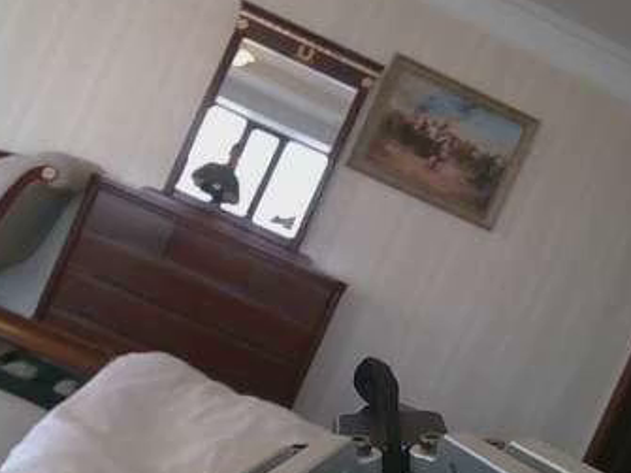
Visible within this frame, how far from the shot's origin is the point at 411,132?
3.687m

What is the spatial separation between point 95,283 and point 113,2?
1.382 metres

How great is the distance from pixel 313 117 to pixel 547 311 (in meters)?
1.544

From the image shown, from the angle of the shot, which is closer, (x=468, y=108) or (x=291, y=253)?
(x=291, y=253)

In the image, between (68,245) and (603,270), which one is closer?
(68,245)

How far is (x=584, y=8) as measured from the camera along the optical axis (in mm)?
3479

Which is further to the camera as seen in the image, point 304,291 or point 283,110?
point 283,110

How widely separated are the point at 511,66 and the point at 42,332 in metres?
2.798

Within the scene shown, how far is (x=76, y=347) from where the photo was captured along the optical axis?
1687 millimetres

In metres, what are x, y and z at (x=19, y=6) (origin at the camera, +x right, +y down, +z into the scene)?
(-1.385, -1.078, 3.551)

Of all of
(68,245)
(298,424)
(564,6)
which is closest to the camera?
(298,424)

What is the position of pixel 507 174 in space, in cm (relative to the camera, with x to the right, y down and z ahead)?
(97.1, -31.3, 372.9)

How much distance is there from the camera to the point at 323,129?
11.911 ft

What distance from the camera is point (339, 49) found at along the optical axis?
358.4cm

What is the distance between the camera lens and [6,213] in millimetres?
2857

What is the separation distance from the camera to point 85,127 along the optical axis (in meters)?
3.591

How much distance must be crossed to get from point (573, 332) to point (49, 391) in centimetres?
252.7

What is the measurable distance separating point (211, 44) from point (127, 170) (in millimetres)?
731

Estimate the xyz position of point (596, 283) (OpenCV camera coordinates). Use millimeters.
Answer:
(1453, 244, 3787)

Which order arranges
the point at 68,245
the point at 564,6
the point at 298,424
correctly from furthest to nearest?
the point at 564,6
the point at 68,245
the point at 298,424

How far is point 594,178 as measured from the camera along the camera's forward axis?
3.770 meters

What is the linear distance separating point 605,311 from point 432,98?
4.662 ft

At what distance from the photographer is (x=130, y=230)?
10.293 ft
